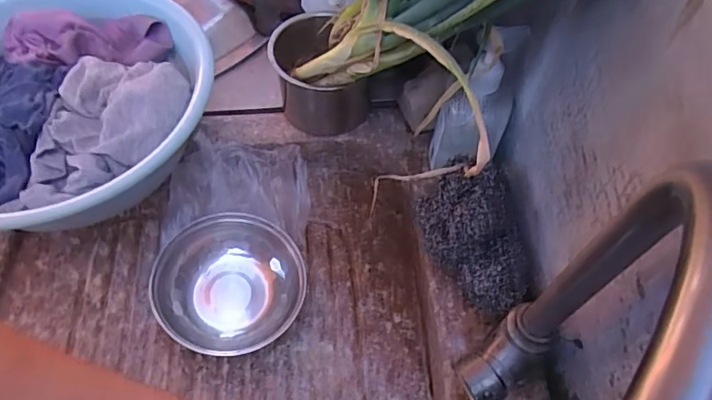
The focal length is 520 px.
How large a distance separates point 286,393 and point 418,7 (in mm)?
351

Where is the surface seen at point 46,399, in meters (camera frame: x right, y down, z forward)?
(-0.192, 0.124, 0.322)

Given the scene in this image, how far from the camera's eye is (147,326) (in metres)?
0.486

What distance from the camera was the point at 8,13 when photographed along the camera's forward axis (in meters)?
0.536

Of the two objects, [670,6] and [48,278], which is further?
[48,278]

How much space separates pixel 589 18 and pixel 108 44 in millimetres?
458

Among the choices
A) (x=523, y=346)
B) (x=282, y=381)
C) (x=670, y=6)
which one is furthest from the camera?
(x=282, y=381)

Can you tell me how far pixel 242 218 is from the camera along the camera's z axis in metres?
0.515

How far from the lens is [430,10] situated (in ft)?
1.225

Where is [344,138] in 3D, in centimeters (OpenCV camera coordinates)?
(-1.3, -6.8, 57.7)

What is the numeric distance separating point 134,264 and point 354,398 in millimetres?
253

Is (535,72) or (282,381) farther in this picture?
(282,381)

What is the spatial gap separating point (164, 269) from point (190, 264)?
0.084 ft

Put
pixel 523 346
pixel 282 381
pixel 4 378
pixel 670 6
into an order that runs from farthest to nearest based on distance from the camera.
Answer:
pixel 282 381
pixel 523 346
pixel 4 378
pixel 670 6

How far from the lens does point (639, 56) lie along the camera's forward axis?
297 millimetres

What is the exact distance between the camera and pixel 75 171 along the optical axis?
0.444m

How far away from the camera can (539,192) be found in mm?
446

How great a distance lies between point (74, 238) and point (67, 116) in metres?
0.123

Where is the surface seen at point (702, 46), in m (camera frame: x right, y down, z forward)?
(0.163, -0.072, 0.245)

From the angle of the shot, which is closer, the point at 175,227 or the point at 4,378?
the point at 4,378

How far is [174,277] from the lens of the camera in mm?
494

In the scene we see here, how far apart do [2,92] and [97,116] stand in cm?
8.5

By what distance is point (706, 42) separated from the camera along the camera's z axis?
243 mm
